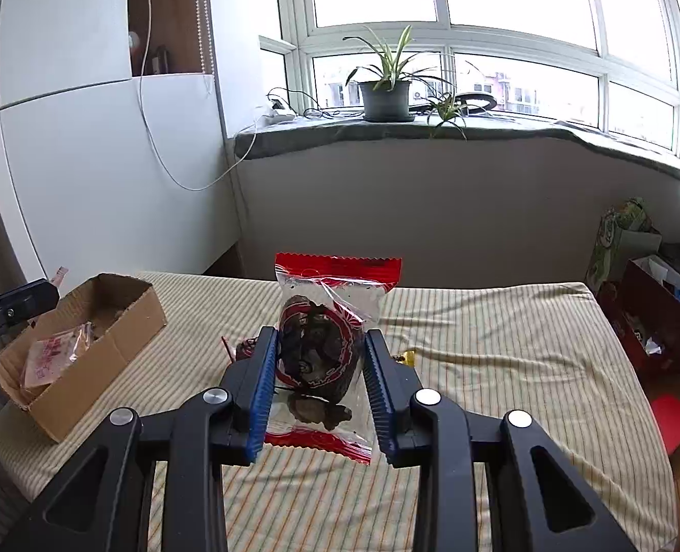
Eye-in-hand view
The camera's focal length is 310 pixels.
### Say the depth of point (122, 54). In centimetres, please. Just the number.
39.0

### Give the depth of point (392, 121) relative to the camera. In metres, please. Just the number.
0.747

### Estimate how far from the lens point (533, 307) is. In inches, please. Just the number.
14.5

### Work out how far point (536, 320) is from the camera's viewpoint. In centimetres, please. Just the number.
34.8

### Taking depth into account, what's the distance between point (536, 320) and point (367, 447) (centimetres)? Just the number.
34.2

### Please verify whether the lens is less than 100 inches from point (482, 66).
Yes.

